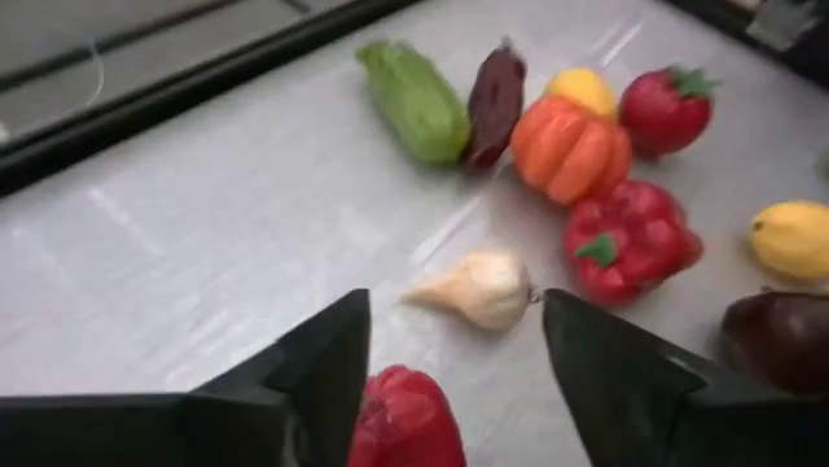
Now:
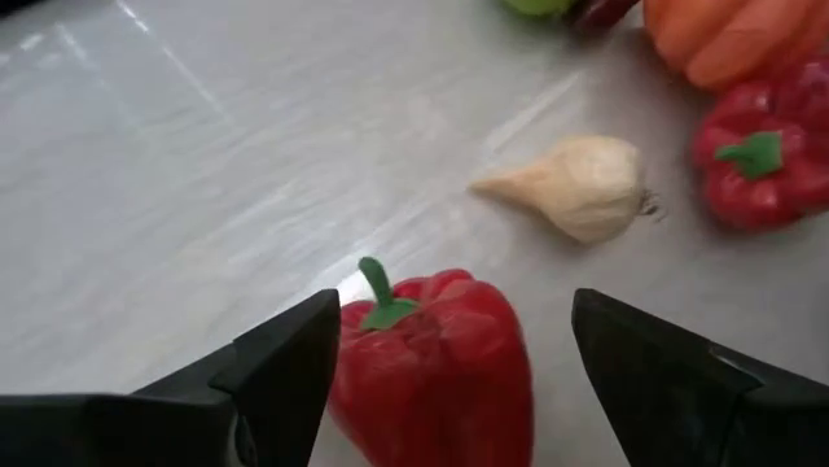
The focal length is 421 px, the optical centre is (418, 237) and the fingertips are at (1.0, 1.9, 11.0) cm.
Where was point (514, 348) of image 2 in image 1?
[444, 416]
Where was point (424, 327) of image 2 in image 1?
[375, 411]
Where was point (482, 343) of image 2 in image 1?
[420, 414]
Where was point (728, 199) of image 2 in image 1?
[593, 282]
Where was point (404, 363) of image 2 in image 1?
[365, 439]
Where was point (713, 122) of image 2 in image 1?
[572, 228]
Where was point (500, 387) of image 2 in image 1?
[436, 447]
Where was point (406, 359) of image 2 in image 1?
[365, 436]
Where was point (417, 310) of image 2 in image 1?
[370, 399]
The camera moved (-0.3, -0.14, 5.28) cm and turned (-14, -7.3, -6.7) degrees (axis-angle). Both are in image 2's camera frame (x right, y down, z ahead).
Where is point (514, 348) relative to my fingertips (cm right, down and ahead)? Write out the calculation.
In image 1: (444, 416)
Lens distortion: small
With the camera's turn undone = (444, 416) rotated by (14, 7.3, 6.7) degrees = (481, 310)
Disparity in y = 310 - 348 = -38 px
Pixels from centre = 310 - 237 = 73 px
Depth = (focal length × move down - pixels from centre × move ahead) / disparity = (421 × (-0.14) - 73 × 5.28) / (-38) = (-58.94 - 385.44) / (-38) = -444.38 / (-38) = 11.7 cm
Right of the camera = (x - centre x) × depth / focal length = (514 - 418) × 11.7 / 421 = 2.7 cm
Down from the camera = (y - centre y) × depth / focal length = (348 - 237) × 11.7 / 421 = 3.1 cm
From the fingertips = (right, down, depth) - fingertips = (2.7, 3.1, 11.7) - (1.0, 1.9, 11.0) = (1.7, 1.2, 0.7) cm
Is that point where the fingertips would close? maybe
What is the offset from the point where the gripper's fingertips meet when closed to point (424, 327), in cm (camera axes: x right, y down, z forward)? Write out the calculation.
In image 1: (375, 411)
Lens distortion: small
With the camera's turn undone = (375, 411) rotated by (14, 7.3, 6.7) degrees = (417, 296)
Disparity in y = 296 - 327 = -31 px
Pixels from centre = 296 - 237 = 59 px
Depth = (focal length × move down - pixels from centre × move ahead) / disparity = (421 × (-0.14) - 59 × 5.28) / (-31) = (-58.94 - 311.52) / (-31) = -370.46 / (-31) = 12.0 cm
Right of the camera = (x - centre x) × depth / focal length = (424 - 418) × 12.0 / 421 = 0.2 cm
Down from the camera = (y - centre y) × depth / focal length = (327 - 237) × 12.0 / 421 = 2.6 cm
From the fingertips = (right, down, depth) - fingertips = (0.2, 2.6, 12.0) - (1.0, 1.9, 11.0) = (-0.8, 0.7, 1.0) cm
Is that point where the fingertips would close? maybe
